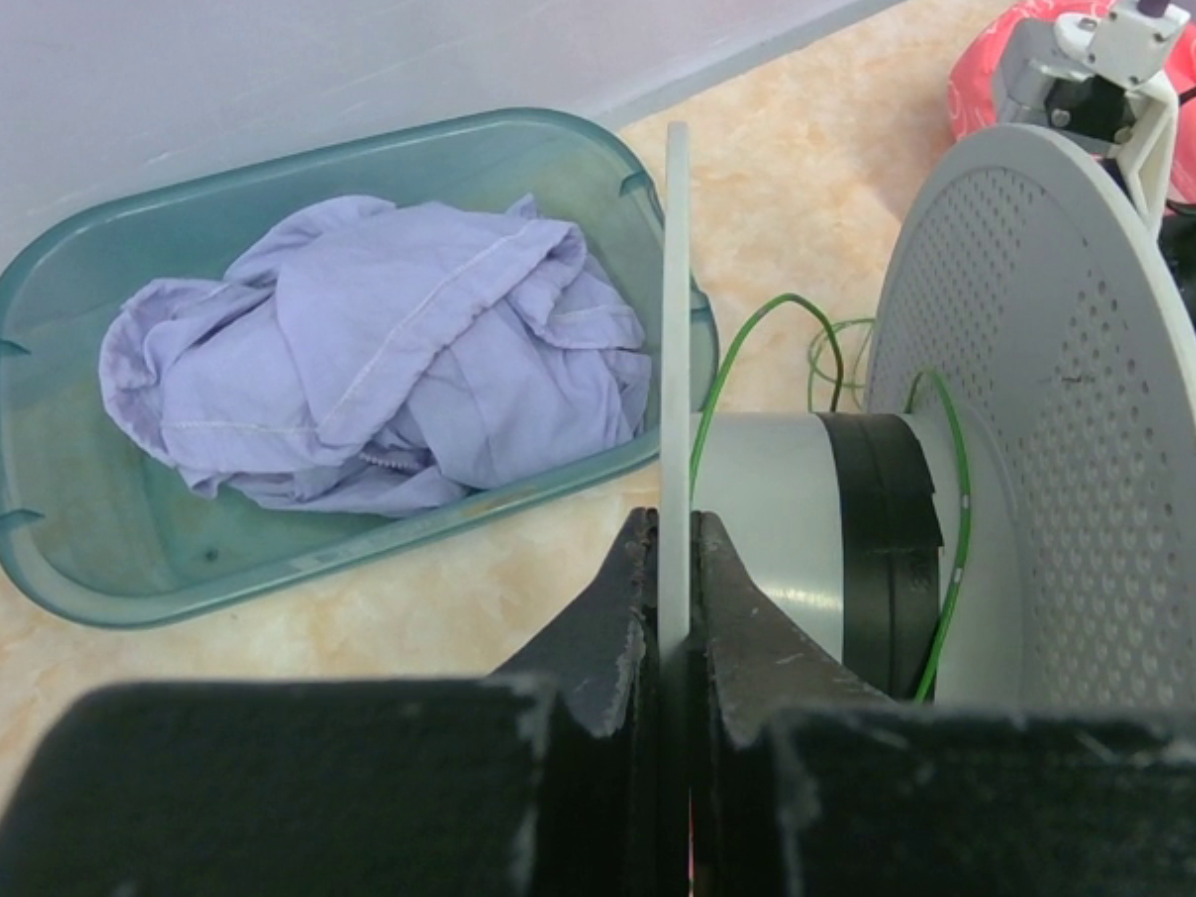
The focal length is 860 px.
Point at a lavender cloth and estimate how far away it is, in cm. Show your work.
Location: (398, 367)
Edges: (129, 435), (607, 280)
Span in the image = √((607 - 129)² + (435 - 280)²) = 503 px
True span ≈ 27.3 cm
Distance from the camera = focal length · true span / span in the image = 860 · 27.3 / 503 = 46.7 cm
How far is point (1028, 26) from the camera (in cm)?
26.4
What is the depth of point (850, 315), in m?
0.576
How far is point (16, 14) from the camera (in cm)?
38.9
